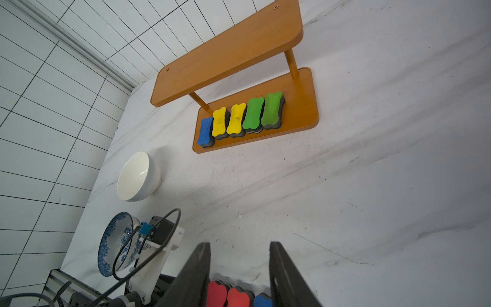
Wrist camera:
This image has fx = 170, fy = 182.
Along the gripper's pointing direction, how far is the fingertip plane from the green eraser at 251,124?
275 mm more.
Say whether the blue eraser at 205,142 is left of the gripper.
Yes.
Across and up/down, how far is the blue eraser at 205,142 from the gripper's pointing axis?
The gripper should go 80 mm to the left and 67 mm down.
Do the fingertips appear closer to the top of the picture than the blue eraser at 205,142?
No.
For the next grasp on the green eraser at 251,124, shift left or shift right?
Right, judging by the image.
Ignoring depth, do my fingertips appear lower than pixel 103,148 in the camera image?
Yes.
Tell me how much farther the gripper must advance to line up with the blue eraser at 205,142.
Roughly 302 mm.
